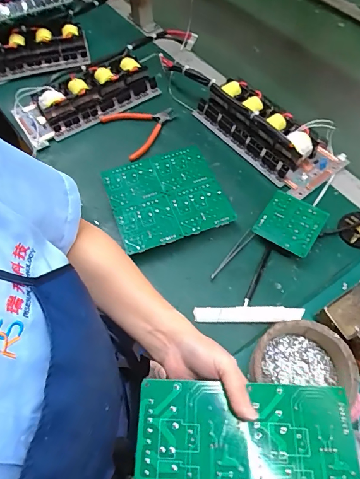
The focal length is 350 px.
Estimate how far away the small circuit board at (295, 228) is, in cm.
58.3
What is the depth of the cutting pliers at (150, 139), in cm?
70.8
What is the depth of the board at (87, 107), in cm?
72.5
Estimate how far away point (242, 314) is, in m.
0.511
